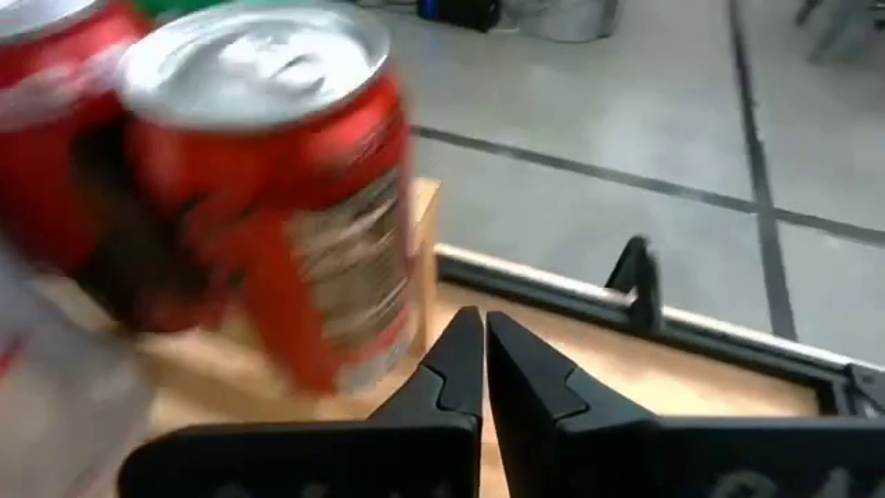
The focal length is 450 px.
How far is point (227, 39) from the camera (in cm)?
10.3
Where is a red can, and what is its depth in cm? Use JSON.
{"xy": [263, 90], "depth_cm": 9.1}
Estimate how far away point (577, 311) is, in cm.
39.2
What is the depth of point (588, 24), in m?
2.599
